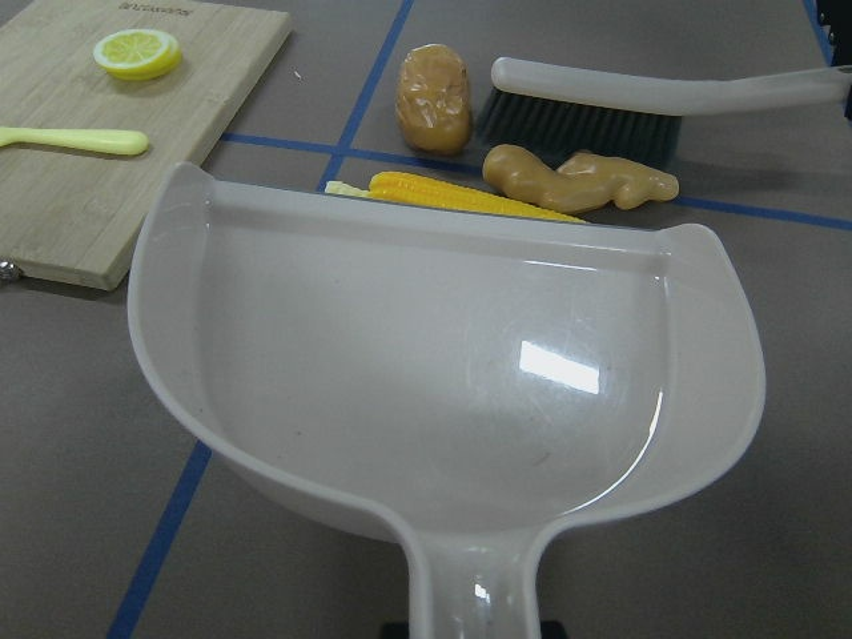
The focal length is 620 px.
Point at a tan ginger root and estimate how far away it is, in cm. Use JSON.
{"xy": [590, 180], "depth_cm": 40.8}
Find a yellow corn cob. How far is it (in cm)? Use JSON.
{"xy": [389, 185], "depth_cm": 38.7}
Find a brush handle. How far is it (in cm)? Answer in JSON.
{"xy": [660, 96], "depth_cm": 40.3}
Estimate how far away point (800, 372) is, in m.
0.351
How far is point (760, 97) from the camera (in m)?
0.397
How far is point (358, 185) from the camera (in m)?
0.443
